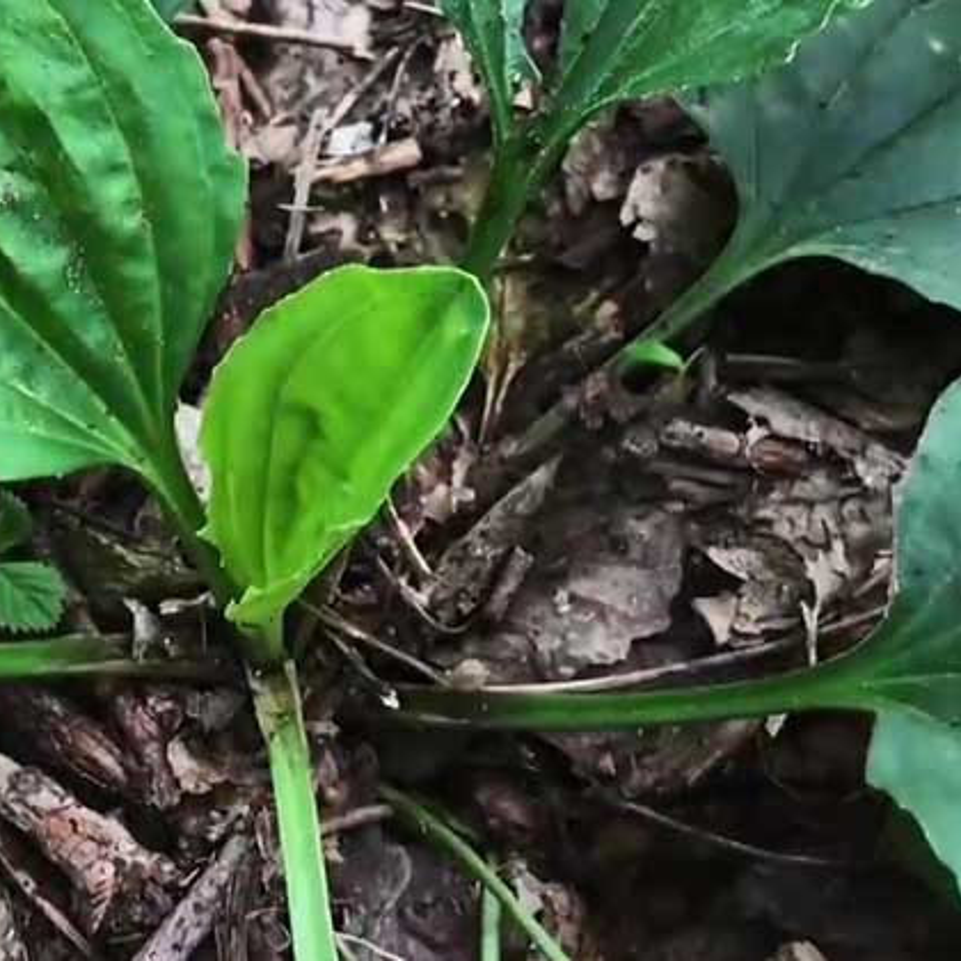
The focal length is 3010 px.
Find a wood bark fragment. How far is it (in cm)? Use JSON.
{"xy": [14, 797], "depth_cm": 43.0}
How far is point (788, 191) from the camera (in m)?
0.449
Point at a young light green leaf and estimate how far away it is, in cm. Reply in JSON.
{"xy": [330, 419], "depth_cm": 37.9}
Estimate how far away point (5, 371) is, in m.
0.395
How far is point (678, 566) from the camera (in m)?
0.455
